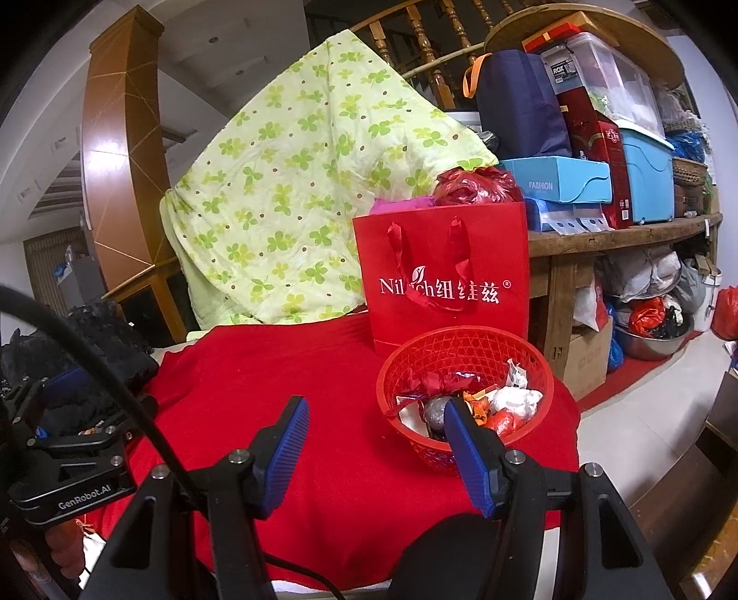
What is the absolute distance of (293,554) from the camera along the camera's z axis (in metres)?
0.29

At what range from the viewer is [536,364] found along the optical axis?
0.36 meters

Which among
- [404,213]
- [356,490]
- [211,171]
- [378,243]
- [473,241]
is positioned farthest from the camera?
[211,171]

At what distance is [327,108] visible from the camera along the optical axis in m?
1.03

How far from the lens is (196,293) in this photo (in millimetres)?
1218

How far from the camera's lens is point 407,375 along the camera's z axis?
1.440ft

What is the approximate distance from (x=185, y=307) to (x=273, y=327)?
62.2 cm

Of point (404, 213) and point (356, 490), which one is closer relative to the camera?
point (356, 490)

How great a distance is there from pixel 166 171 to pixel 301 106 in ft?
2.81

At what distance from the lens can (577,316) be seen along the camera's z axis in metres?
0.70

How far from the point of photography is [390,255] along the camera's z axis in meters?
0.56

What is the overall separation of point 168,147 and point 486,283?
4.83 meters

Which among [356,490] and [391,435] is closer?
[356,490]

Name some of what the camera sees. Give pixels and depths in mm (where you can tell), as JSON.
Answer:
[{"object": "red tablecloth", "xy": [286, 383], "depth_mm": 704}, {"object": "wooden shelf", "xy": [622, 235]}, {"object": "red mesh basket", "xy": [466, 392]}, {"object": "red paper gift bag", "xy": [443, 276], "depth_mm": 512}]

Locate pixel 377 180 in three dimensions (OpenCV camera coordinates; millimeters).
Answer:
(12, -487, 871)

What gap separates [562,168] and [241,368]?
104.5 centimetres

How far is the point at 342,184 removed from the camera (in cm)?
97.2

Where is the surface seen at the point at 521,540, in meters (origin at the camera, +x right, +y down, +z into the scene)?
(0.037, 0.054, 0.048)
